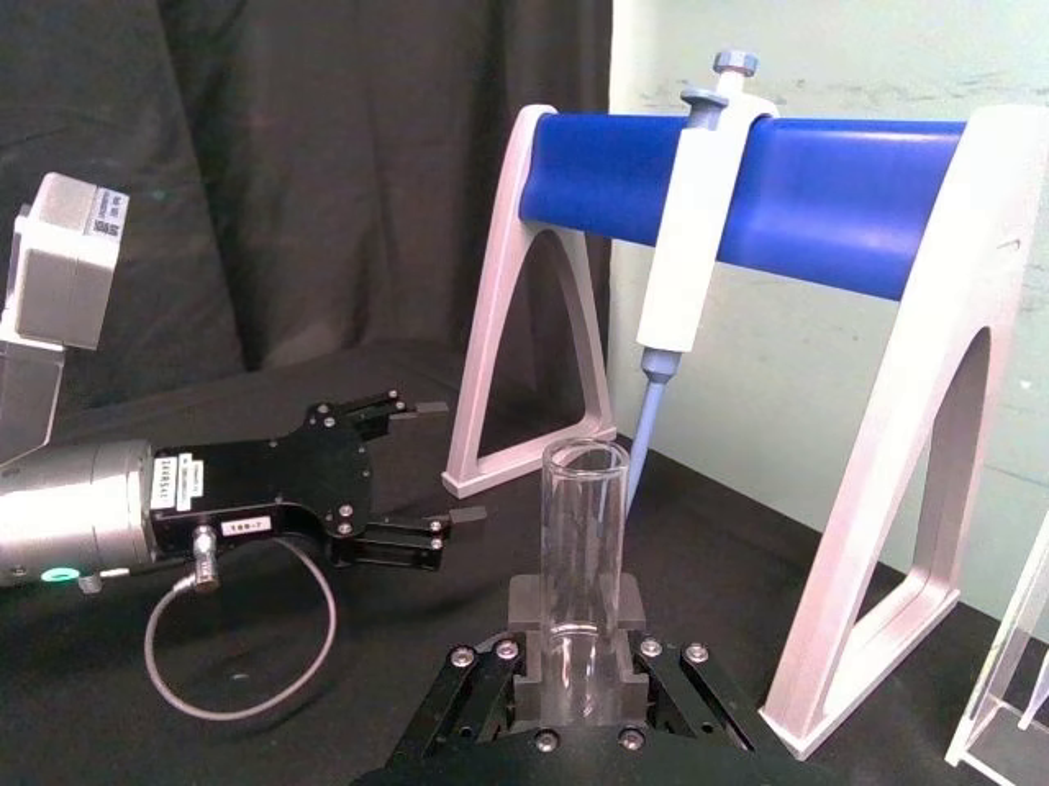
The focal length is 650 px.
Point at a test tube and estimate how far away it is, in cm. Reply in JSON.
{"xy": [566, 703], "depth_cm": 14.0}
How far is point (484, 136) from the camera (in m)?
0.760
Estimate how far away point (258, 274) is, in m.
0.682
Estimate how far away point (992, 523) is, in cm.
64.6
